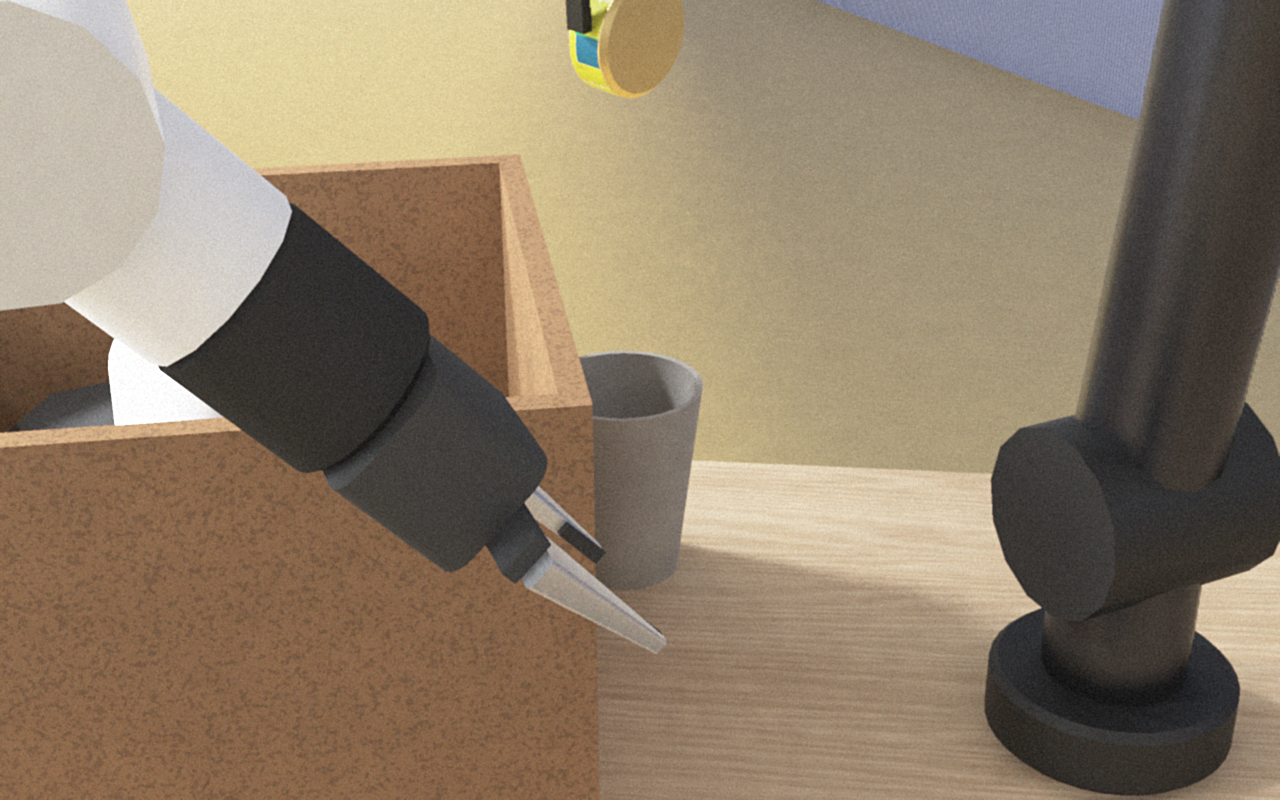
What's the camera depth reading for pixel (1092, 561)?
=> Somewhere near 76.1 cm.
Straight-line distance, the cup at (640, 462) to pixel (1026, 552)?
=> It's about 21.2 cm.
Which is farther away in this picture, pixel (1136, 799) or pixel (455, 476)?
=> My answer is pixel (1136, 799).
Distance from camera to pixel (177, 91) minus distance to pixel (1026, 552): what is it?
=> Depth difference is 332.9 cm.
Give me the range from the camera to the cup at (640, 462).
=> About 92.0 cm from the camera.
